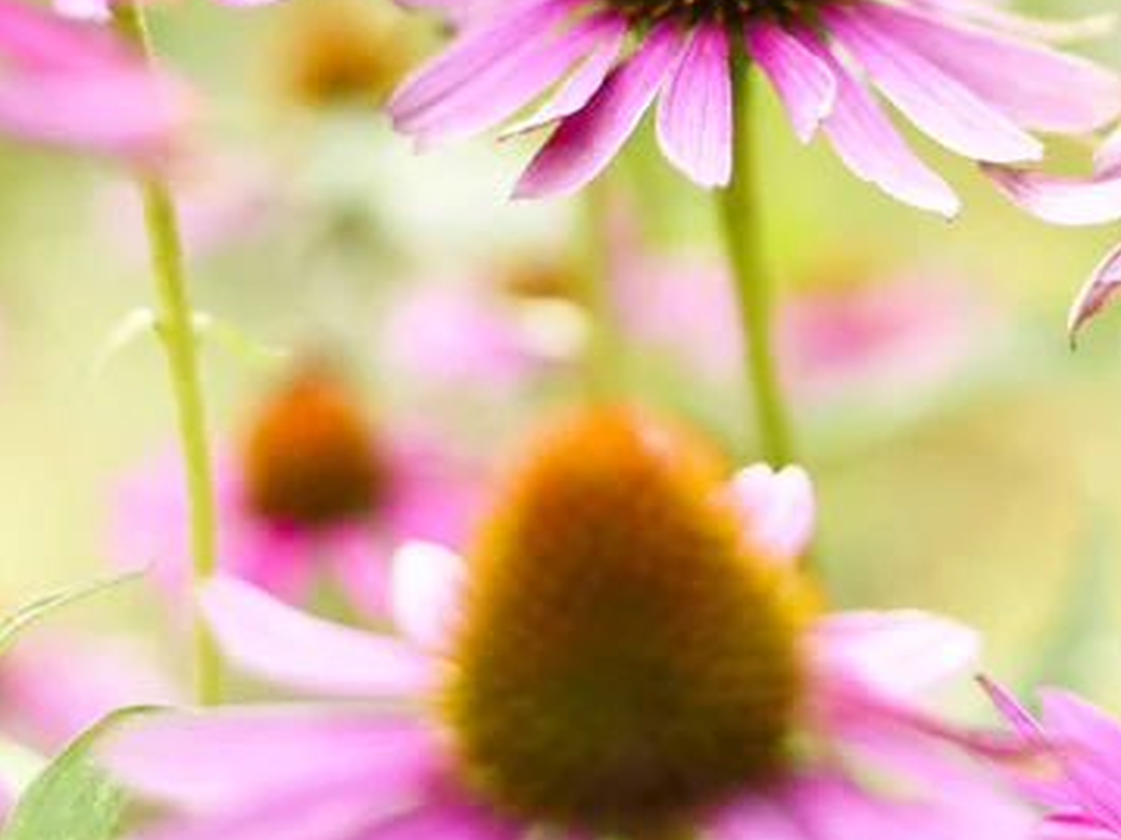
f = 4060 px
Query: What's the actual width across the spiky seed cone at (619, 638)? A rough figure will do. Use a full sentence.
Result: Side to side, the width of the spiky seed cone at (619, 638) is about 3cm.
Query: Which of these is closer to the viewer: the green stem at (182, 391) or the spiky seed cone at (619, 638)? Use a full sentence.
Result: Between the green stem at (182, 391) and the spiky seed cone at (619, 638), the one that comes first in depth is the spiky seed cone.
Query: Now find how far the green stem at (182, 391) is from the spiky seed cone at (619, 638). A rough figure will do. Use a full sentence.
Result: The distance separating the spiky seed cone at (619, 638) and the green stem at (182, 391) is roughly 8cm.
